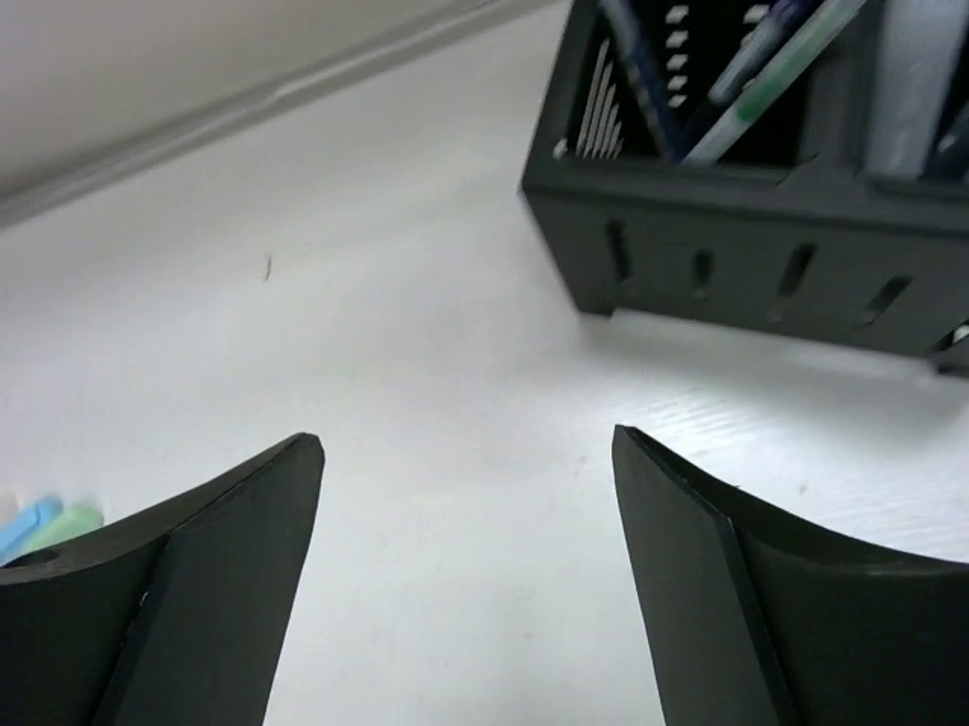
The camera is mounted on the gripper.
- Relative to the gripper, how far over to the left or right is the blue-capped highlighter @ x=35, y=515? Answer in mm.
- left 287 mm
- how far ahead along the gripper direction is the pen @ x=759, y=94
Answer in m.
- about 0.126 m
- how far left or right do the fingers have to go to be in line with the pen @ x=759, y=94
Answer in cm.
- right 10.1 cm
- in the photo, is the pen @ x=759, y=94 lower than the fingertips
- no
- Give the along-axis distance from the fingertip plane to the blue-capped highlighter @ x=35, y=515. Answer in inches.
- about 3.7 in
